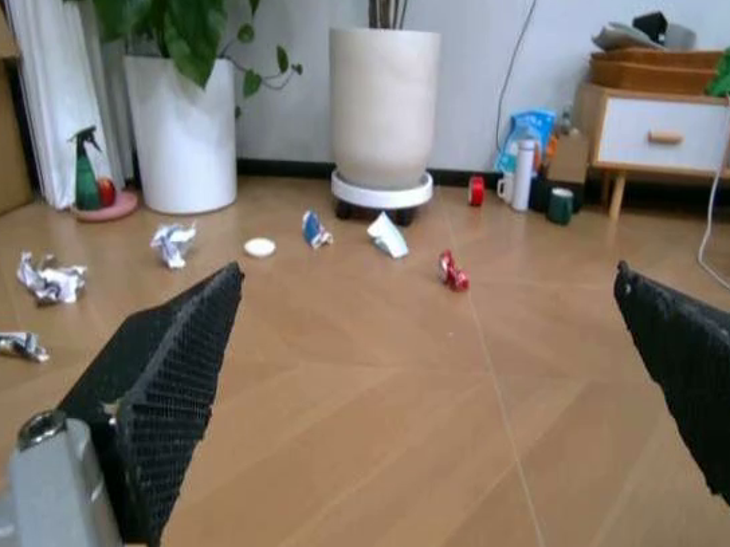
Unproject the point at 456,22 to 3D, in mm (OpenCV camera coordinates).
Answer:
(403, -821, 1856)

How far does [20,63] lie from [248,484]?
1.524m

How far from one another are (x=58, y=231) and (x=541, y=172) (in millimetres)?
1787

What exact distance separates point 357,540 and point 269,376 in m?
0.361

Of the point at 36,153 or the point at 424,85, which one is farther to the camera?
the point at 36,153

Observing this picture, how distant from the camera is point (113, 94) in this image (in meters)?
1.729

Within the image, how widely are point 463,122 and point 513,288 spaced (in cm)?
92.6

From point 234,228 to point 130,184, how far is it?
2.211 ft

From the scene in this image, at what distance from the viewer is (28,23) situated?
144.4cm

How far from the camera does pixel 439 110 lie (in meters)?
1.962

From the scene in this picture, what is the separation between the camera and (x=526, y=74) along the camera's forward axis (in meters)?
1.888

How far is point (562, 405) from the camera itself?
839 millimetres

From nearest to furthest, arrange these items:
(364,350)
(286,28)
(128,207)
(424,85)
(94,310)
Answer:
(364,350)
(94,310)
(424,85)
(128,207)
(286,28)

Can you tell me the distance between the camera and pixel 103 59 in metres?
1.656

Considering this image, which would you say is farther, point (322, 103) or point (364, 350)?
point (322, 103)

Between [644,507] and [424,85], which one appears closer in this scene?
[644,507]

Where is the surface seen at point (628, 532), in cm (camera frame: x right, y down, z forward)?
(39.5, 29.1, 62.5)

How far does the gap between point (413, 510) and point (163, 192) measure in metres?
1.333

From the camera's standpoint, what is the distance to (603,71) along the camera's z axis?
170.0cm

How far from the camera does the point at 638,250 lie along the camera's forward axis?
1491mm

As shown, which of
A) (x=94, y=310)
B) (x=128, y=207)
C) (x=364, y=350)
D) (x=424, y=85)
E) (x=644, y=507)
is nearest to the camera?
(x=644, y=507)

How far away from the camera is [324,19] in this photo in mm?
1887

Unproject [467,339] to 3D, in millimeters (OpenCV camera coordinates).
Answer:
(244, 117, 1012)
